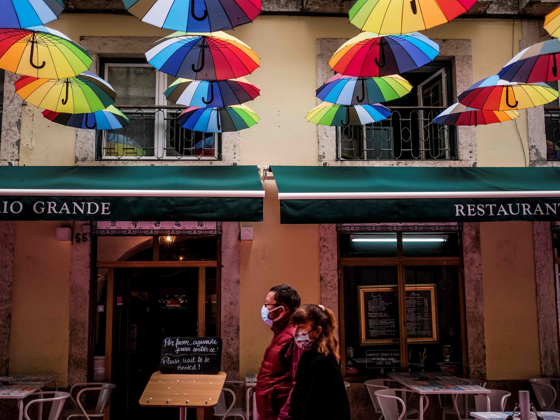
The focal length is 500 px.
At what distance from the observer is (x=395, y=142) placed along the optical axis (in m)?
7.38

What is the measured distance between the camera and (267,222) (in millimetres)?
6701

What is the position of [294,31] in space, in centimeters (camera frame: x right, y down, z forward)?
(21, -255, 713)

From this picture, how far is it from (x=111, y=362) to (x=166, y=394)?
1.99 metres

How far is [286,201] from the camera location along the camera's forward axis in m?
5.25

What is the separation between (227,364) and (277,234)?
5.89 feet

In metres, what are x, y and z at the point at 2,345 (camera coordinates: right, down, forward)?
(-3.49, 1.71, 6.24)

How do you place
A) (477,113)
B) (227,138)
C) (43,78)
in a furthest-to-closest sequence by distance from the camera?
1. (227,138)
2. (477,113)
3. (43,78)

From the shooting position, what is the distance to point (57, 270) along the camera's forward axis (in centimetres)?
643

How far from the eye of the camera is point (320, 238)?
6.69 m

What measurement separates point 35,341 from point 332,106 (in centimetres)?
473

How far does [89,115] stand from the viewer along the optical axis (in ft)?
19.5

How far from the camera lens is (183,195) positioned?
5.25m

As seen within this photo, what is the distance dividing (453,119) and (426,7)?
2363mm

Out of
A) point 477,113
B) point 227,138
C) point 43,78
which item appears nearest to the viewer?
point 43,78

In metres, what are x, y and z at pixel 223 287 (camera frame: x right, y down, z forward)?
(-0.74, 1.01, 6.50)

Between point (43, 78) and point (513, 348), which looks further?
point (513, 348)

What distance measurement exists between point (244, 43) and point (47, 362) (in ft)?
15.1

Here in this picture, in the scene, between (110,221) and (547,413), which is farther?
(110,221)

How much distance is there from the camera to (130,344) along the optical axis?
22.0 feet

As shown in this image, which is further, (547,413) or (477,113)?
(477,113)

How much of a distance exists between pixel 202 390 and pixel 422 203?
3.00 metres

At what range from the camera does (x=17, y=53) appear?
13.8 feet
